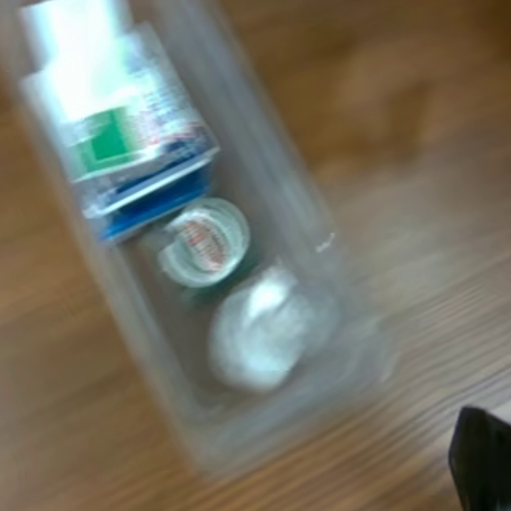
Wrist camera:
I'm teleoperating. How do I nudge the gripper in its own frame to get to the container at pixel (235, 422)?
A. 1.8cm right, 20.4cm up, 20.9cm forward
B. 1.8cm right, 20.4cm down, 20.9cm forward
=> B.
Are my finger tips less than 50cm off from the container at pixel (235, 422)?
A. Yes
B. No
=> A.
